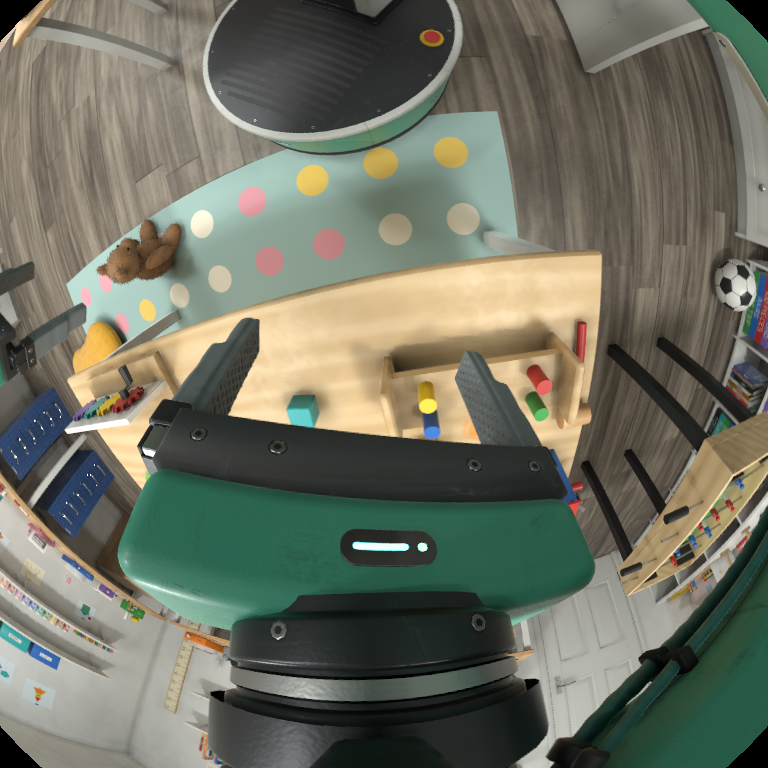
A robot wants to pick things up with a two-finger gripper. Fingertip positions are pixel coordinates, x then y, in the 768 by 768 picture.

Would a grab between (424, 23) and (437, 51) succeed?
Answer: Yes

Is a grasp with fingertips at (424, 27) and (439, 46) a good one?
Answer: Yes

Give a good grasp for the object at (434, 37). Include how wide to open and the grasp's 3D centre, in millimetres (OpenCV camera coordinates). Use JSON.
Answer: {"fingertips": [[417, 32], [445, 43]], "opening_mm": 62, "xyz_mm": [94, -687, 329]}

